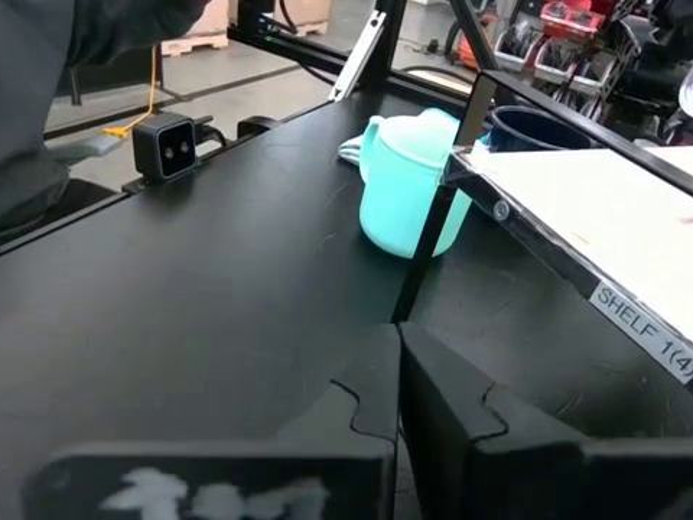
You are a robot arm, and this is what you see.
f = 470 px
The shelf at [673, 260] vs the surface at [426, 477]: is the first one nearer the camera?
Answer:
no
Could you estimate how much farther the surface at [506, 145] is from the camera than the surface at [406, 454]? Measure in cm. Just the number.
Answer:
18.7
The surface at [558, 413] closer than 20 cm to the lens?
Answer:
no
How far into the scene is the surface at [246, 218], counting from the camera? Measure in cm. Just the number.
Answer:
38.5
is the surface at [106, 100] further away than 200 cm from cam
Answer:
yes
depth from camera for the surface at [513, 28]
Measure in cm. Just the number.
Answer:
211.1
